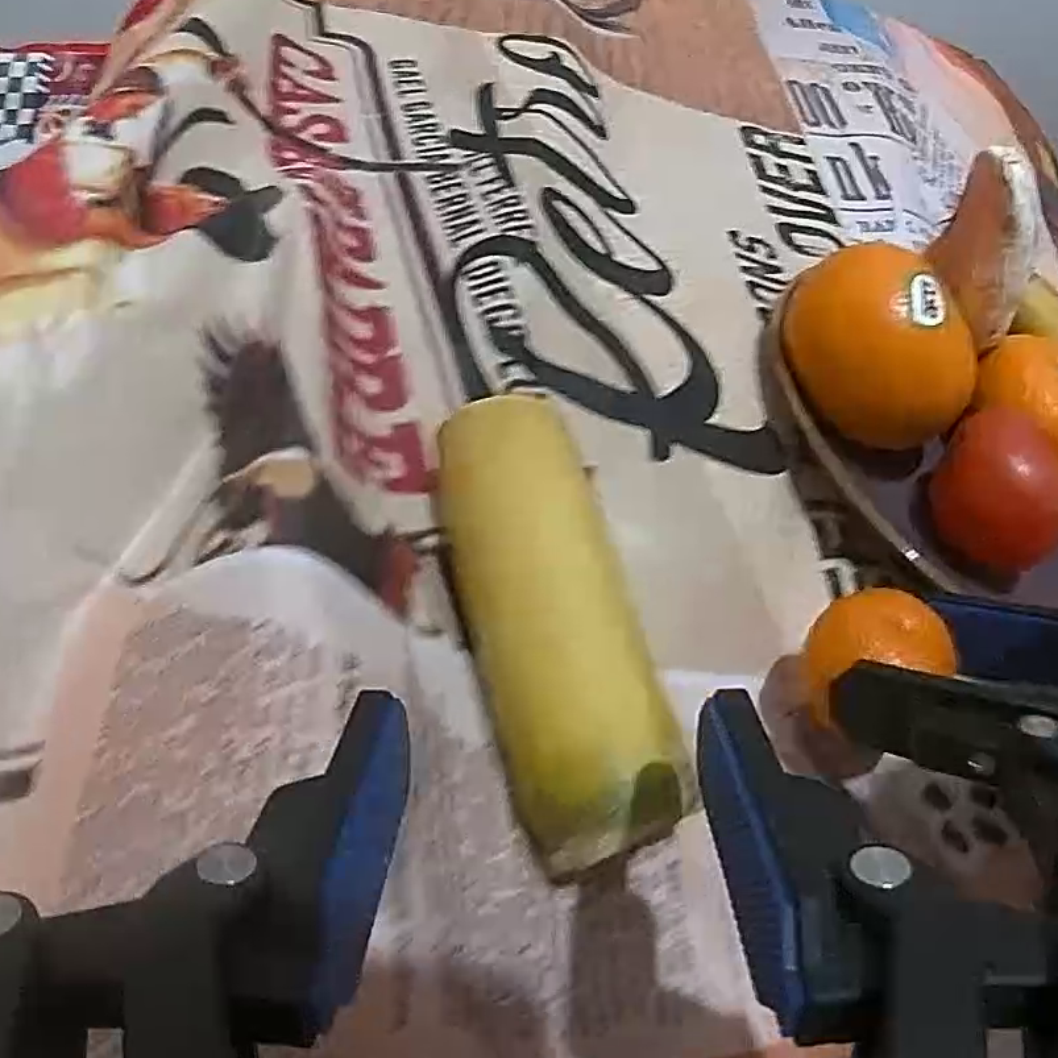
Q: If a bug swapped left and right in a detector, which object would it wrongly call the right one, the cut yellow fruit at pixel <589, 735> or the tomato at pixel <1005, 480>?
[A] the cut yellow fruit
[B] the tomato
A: A
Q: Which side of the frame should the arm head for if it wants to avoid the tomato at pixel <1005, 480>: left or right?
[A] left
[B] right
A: A
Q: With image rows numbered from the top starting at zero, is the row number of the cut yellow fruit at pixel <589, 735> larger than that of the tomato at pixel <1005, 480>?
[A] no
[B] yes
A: B
